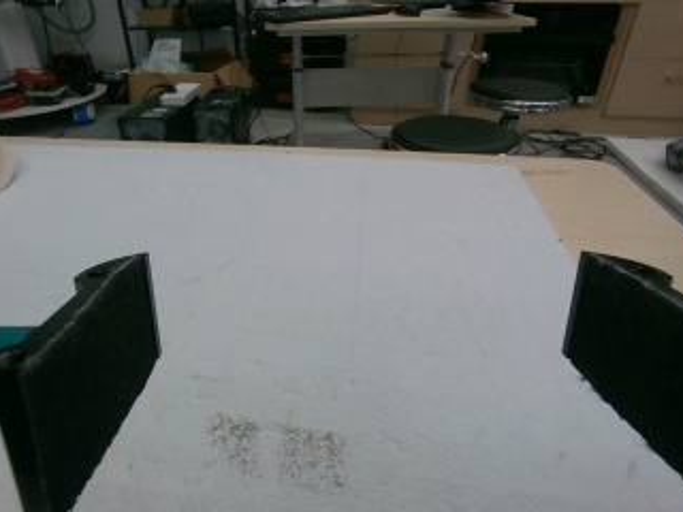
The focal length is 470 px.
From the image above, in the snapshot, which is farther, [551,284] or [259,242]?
[259,242]

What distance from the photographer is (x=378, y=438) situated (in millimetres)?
163

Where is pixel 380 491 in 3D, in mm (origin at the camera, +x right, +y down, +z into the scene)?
(12, 74, 147)

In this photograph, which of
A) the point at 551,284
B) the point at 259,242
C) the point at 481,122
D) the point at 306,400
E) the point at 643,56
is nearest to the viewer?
the point at 306,400

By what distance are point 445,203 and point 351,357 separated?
0.163 meters

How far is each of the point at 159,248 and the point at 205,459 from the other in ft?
0.485

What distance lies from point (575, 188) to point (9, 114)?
273.9 cm

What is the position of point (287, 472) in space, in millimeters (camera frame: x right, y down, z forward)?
(-18, 71, 150)

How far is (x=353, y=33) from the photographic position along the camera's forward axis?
1324 millimetres

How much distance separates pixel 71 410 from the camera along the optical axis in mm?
62

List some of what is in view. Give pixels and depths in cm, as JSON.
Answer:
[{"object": "faint brown stain", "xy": [278, 442], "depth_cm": 16.0}]

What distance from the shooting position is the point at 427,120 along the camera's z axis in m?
1.277

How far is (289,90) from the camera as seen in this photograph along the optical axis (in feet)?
8.923

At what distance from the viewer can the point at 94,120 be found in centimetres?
261.5

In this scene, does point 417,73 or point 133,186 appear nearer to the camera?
point 133,186

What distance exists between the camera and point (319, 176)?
1.182ft

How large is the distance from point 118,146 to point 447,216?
30.8 centimetres

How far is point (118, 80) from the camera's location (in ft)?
9.221
